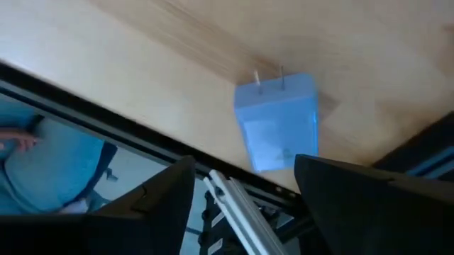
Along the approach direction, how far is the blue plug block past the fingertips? Something like 2.9 cm.
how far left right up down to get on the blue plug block Translate 2.0 cm to the right and 0.6 cm up.
